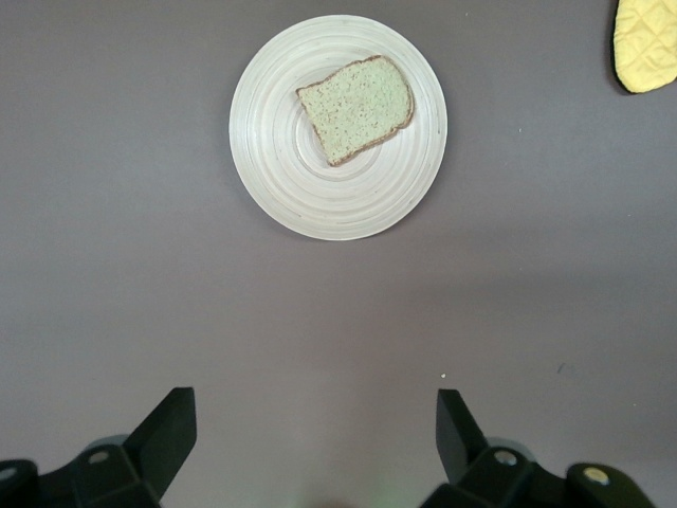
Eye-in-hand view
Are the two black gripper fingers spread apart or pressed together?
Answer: Spread apart
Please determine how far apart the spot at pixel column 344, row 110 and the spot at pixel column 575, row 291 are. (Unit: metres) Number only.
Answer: 0.449
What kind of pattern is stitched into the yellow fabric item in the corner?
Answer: Quilted diamond pattern
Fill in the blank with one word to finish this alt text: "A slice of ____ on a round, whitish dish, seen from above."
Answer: Bread
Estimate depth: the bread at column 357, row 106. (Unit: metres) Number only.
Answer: 0.567
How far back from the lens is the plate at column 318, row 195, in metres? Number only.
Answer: 0.610
